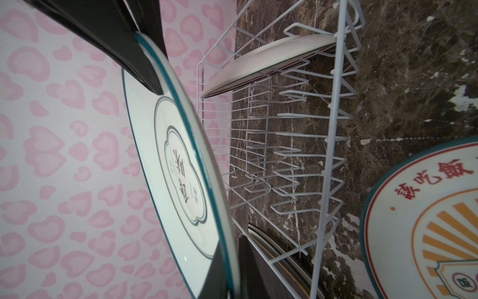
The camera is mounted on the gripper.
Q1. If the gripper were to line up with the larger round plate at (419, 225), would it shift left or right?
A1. Right

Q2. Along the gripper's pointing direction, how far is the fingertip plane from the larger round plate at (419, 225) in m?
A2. 0.050 metres

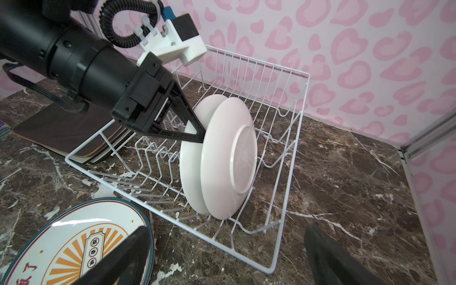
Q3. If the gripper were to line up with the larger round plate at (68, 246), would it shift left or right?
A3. Left

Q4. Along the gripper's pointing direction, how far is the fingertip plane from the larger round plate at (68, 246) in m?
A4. 0.104 metres

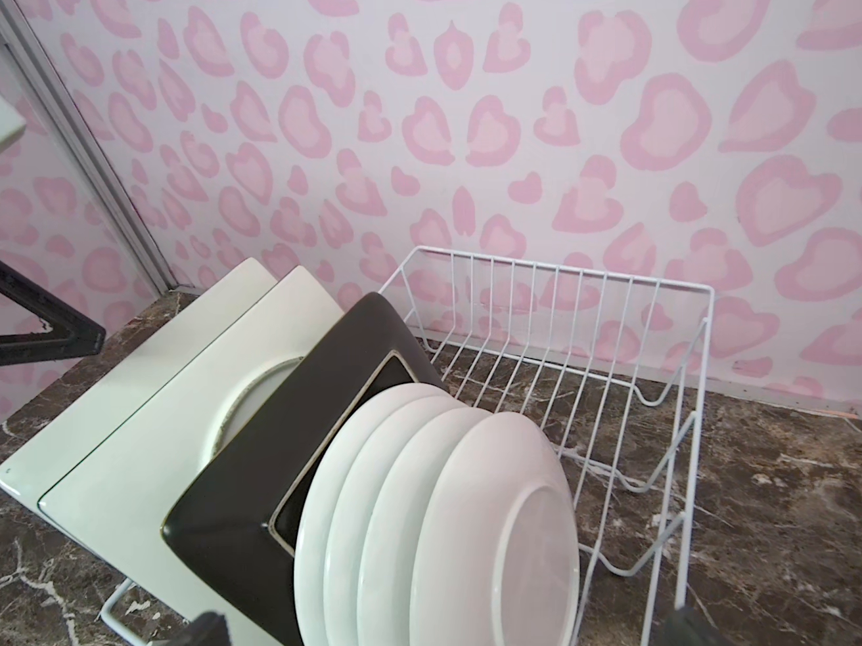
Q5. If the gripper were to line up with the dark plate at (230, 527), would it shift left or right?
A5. Left

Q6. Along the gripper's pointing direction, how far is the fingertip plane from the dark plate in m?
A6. 0.106 metres

